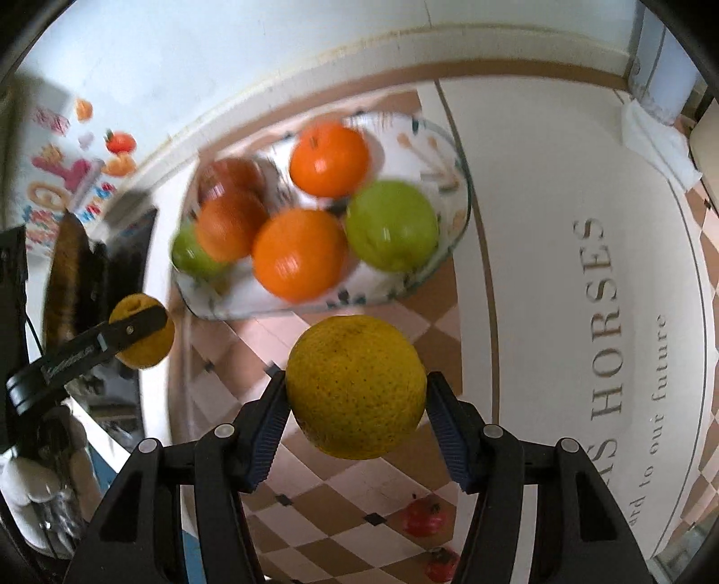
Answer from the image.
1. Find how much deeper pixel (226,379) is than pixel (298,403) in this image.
Just about 5.4 inches.
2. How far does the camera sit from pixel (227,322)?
It's roughly 9.4 inches from the lens.
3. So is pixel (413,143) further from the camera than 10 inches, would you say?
nope
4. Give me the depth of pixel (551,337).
I'd say 5.8 inches.
